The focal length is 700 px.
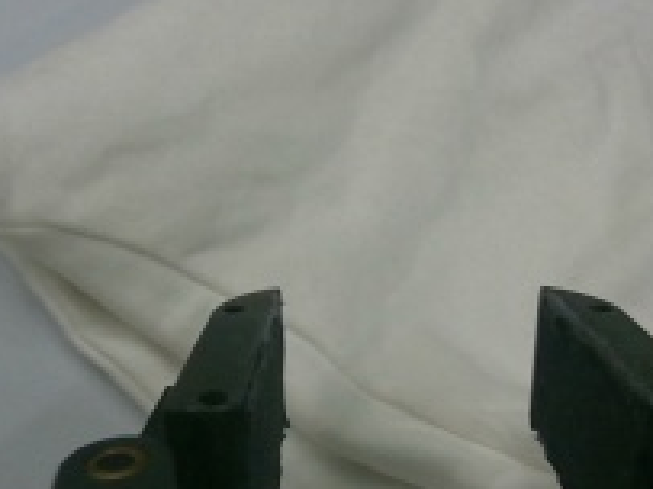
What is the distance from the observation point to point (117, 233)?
132 millimetres

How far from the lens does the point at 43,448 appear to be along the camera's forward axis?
13.4cm

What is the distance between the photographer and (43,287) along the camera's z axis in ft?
0.498

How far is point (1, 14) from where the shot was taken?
202 mm

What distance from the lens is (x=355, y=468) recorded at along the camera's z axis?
0.137 metres

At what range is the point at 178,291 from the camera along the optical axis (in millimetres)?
136

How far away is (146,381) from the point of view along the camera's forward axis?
0.136m
